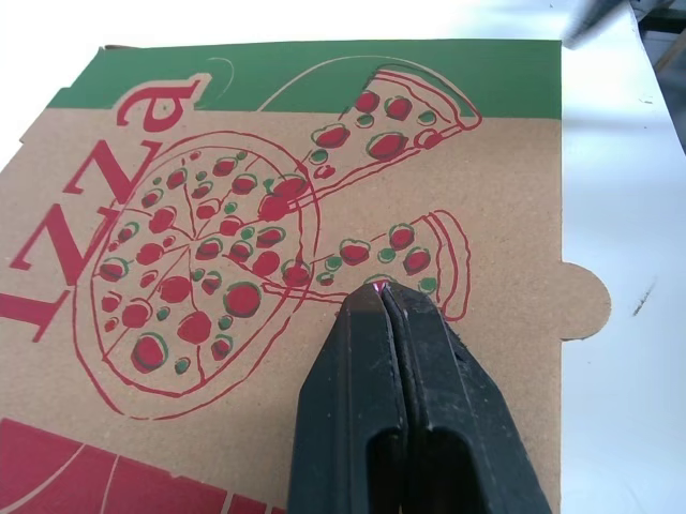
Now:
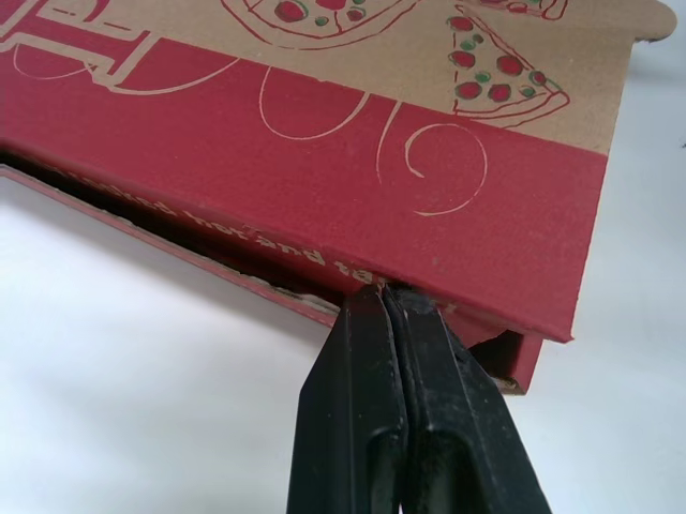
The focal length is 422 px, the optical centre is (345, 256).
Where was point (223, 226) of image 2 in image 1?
out of view
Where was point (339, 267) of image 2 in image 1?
out of view
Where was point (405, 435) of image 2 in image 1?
on the gripper
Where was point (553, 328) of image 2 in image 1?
out of view
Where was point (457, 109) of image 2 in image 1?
hidden
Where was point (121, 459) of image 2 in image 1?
out of view
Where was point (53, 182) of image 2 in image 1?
out of view
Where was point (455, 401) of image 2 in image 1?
on the gripper
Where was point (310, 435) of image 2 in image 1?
on the gripper
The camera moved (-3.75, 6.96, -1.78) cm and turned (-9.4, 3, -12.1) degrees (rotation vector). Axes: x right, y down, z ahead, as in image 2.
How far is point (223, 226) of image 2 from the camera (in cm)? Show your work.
Match in image 1: out of view, so can't triangulate
Estimated depth ≈ 10.8 cm
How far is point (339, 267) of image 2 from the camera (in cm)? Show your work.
Match in image 1: out of view, so can't triangulate
Estimated depth ≈ 10.0 cm
